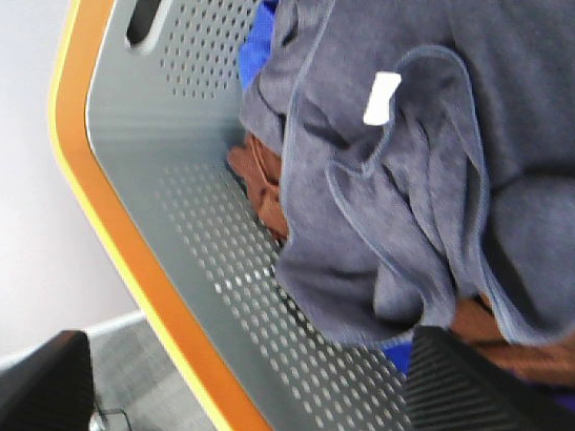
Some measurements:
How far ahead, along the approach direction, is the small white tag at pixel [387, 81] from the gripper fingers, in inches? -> 7 in
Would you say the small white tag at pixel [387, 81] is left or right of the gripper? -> right
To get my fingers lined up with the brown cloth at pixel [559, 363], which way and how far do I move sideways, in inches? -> 7 in right
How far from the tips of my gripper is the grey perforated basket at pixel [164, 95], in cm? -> 32 cm
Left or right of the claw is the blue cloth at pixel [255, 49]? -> right
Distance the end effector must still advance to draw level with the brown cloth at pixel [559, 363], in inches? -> 5 in
